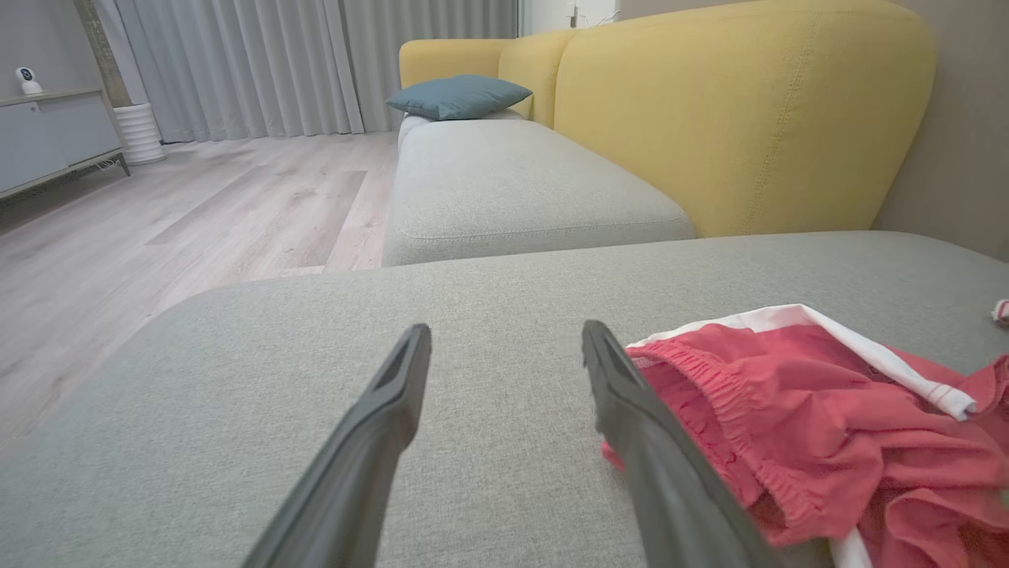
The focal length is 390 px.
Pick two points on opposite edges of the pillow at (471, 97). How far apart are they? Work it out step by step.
True size ~ 61.5 cm
Opposite edges: (390, 97), (526, 97)
Apparent size = 526 - 390 = 136 px
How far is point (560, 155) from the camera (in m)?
0.97
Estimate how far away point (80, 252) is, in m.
1.35
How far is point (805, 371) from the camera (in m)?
0.19
